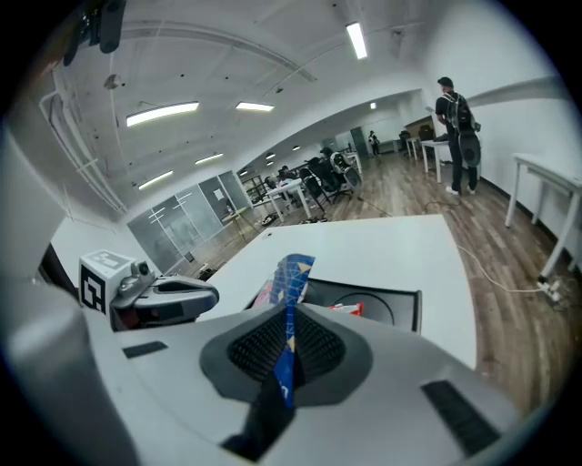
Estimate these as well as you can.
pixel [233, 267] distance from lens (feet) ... 2
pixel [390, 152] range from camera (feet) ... 14
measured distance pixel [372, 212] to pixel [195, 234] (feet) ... 18
